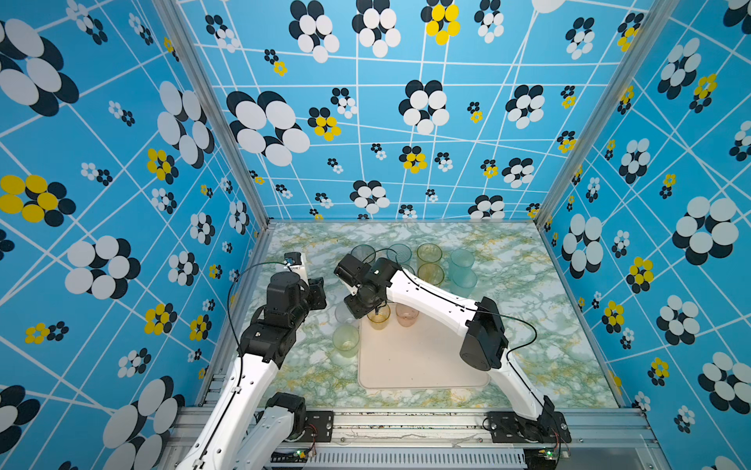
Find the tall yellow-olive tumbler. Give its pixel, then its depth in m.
(428, 250), 0.976 m
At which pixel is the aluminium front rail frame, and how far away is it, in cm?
(363, 439), 73.9 cm
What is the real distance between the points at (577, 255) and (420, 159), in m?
0.67
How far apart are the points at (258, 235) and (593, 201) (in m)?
1.28
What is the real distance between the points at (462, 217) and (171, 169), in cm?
104.4
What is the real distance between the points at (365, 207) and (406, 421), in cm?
79.2
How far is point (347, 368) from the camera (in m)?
0.85
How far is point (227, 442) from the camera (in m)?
0.41
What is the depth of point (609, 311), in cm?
88.8
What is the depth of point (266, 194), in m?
1.16
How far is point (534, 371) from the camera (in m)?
0.84
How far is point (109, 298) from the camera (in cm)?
58.0
